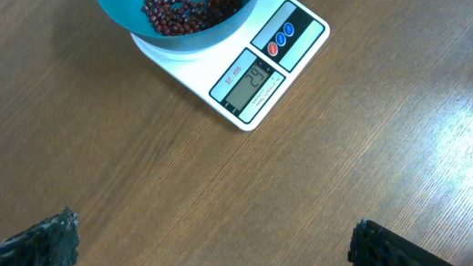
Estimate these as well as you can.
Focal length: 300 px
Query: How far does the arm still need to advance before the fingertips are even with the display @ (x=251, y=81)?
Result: Looks like 24.1 cm.
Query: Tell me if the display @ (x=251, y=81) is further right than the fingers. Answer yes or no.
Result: Yes
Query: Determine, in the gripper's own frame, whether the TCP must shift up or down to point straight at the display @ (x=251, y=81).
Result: It's down in the gripper's frame.
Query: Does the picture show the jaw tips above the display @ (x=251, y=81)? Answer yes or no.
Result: No.
